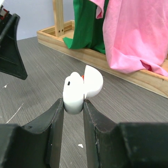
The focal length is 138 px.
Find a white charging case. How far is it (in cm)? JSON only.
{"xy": [73, 91], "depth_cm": 12.9}
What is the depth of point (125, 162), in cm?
3.3
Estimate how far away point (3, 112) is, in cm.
33.0
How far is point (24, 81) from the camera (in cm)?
42.1
